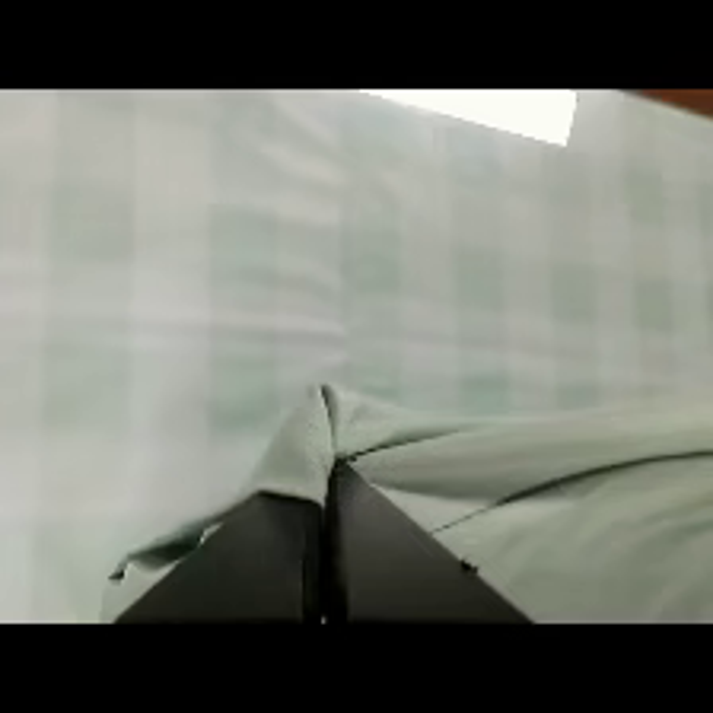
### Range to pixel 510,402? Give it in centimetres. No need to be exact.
47

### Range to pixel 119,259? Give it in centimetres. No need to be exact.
38

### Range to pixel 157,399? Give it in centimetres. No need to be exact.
37

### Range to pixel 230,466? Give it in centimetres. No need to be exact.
38

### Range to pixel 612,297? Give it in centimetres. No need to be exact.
53

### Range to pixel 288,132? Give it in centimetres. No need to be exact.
43

